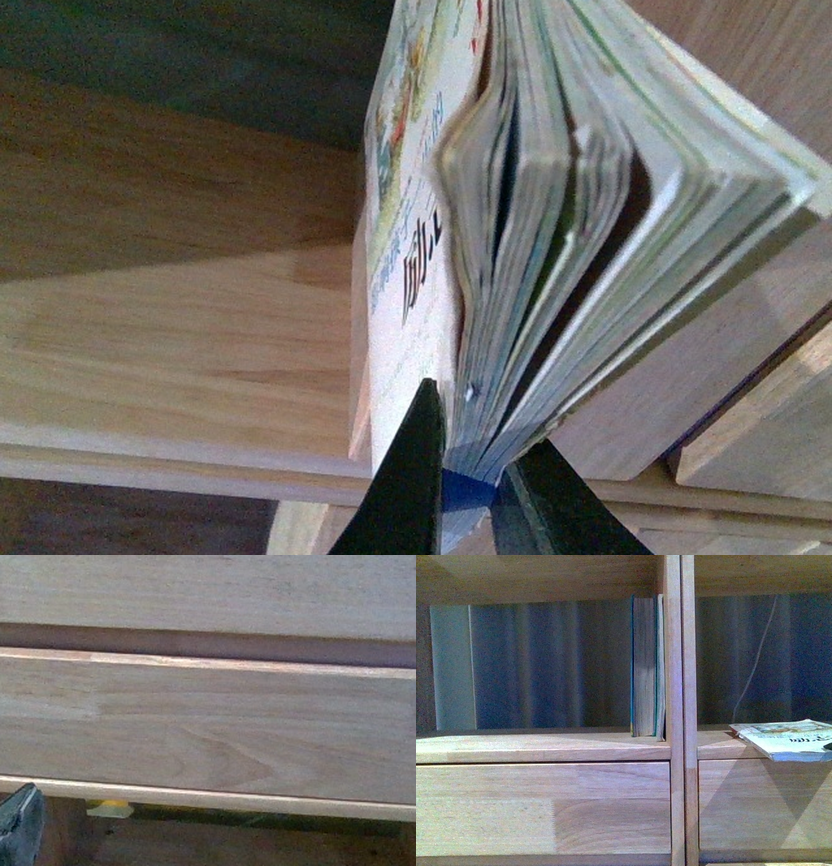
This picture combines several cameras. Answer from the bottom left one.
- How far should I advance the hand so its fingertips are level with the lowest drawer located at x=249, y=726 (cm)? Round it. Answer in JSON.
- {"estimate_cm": 27}
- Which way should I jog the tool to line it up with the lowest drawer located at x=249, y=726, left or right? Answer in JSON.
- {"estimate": "right"}
